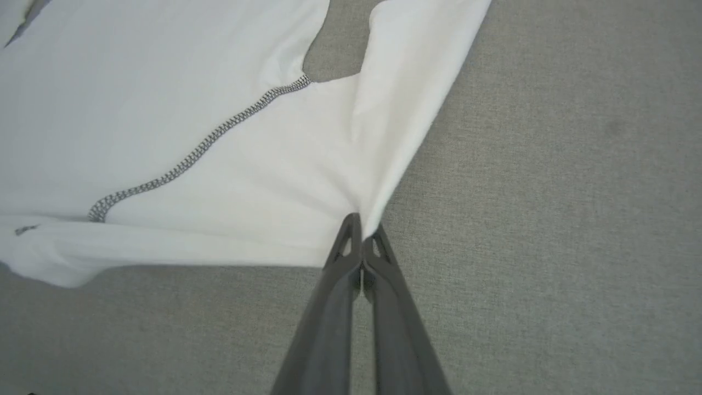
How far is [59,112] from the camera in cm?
21.8

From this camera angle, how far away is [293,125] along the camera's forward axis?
0.182m

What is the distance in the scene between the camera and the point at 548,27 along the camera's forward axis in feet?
0.659

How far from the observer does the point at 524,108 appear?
179 millimetres

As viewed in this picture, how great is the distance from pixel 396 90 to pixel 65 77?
301 mm

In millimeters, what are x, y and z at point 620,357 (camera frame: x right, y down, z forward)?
(141, 84, 134)

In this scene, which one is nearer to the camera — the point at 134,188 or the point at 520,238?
the point at 520,238

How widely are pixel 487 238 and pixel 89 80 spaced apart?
1.118ft

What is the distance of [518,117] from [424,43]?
78 millimetres

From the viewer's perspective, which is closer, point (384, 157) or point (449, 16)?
point (384, 157)

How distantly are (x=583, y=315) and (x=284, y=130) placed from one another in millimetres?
207

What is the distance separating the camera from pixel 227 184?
17.6 cm

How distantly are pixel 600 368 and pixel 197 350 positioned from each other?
221mm

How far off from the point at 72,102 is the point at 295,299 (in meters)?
0.258

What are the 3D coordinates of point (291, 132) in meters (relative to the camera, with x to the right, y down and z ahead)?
(-0.040, -0.043, 0.181)

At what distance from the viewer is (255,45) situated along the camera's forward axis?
21.6cm

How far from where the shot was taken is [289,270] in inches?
6.50

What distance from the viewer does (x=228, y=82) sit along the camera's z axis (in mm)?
207

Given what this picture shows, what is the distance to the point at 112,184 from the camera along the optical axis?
19.1 cm

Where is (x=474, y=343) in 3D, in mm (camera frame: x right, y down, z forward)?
(65, 77, 142)
